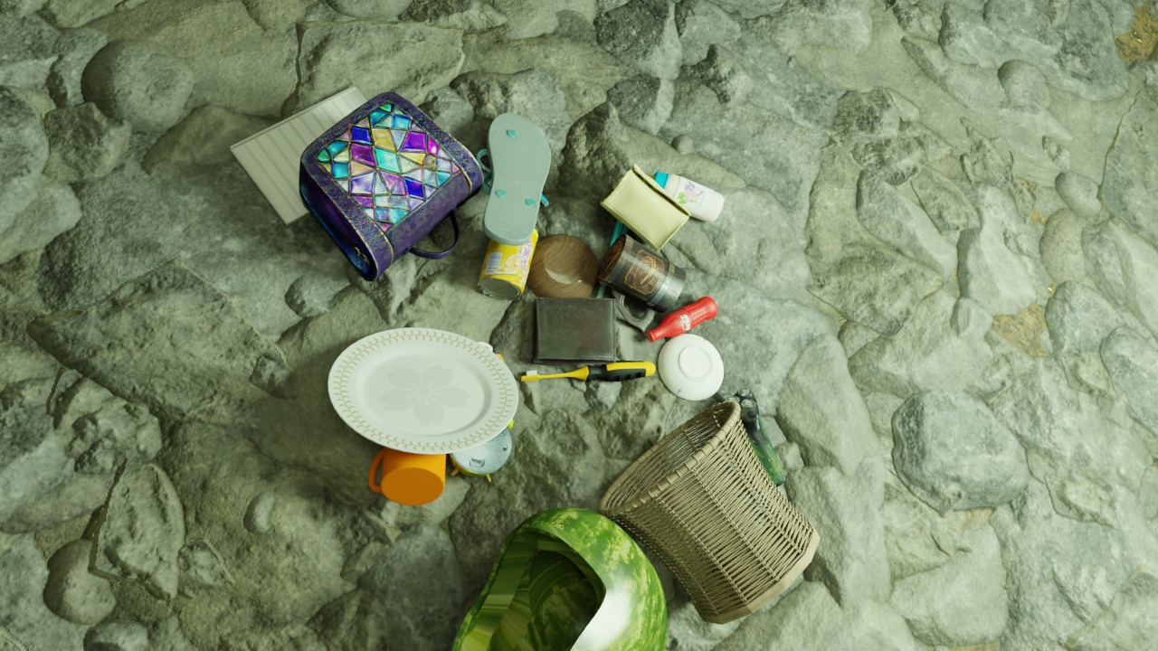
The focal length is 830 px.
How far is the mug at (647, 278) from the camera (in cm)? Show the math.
Opposite edges: (604, 255), (679, 297)
Real size parallel to the image plane ≈ 12.7 cm
Size in pixels = √((679 − 604)² + (297 − 255)²) = 86 px
Distance from the camera = focal length × real size ÷ size in pixels = 830 × 12.7 ÷ 86 = 122.6 cm
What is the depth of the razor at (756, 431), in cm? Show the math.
Opposite edges: (740, 389), (780, 485)
Real size parallel to the image plane ≈ 15.1 cm
Size in pixels = √((780 − 740)² + (485 − 389)²) = 104 px
Distance from the camera = focal length × real size ÷ size in pixels = 830 × 15.1 ÷ 104 = 120.5 cm
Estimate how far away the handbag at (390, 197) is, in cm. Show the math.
Opposite edges: (342, 117), (450, 252)
Real size parallel to the image plane ≈ 24.1 cm
Size in pixels = √((450 − 342)² + (252 − 117)²) = 173 px
Distance from the camera = focal length × real size ÷ size in pixels = 830 × 24.1 ÷ 173 = 115.6 cm
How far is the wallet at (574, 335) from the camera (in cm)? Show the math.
Opposite edges: (534, 331), (614, 331)
Real size parallel to the image plane ≈ 11.5 cm
Size in pixels = 614 − 534 = 80 px
Distance from the camera = focal length × real size ÷ size in pixels = 830 × 11.5 ÷ 80 = 119.3 cm
